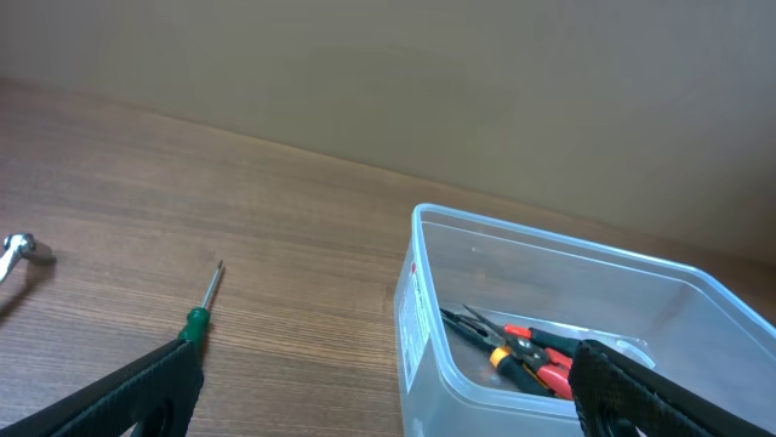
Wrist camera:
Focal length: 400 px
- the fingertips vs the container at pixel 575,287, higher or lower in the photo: lower
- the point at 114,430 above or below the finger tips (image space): below
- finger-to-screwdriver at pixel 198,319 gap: 22.7 cm
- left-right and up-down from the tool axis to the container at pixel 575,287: right by 18.5 cm and down by 15.8 cm
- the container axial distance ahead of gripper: 24.9 cm
